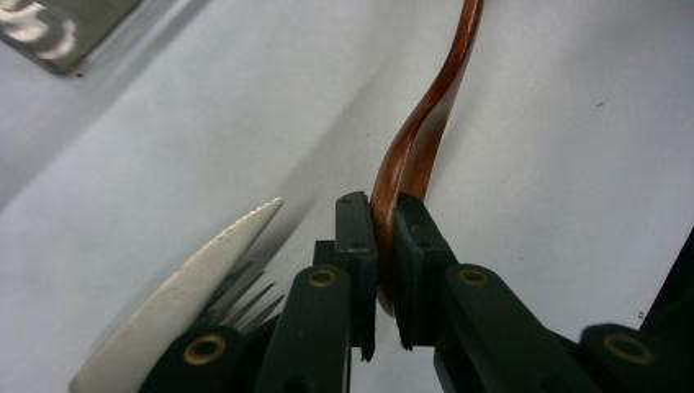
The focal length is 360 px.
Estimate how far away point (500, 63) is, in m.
0.168
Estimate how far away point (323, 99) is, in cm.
16.1
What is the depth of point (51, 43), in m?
0.152
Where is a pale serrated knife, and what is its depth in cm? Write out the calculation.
Pixel: (113, 372)
Endpoints: (164, 284), (198, 315)
Apparent size = √((198 − 164)² + (315 − 284)²) = 46 px
Physical size ≈ 1.6 cm
Depth = focal length × physical size ÷ apparent size = 360 × 1.6 ÷ 46 = 12.5 cm
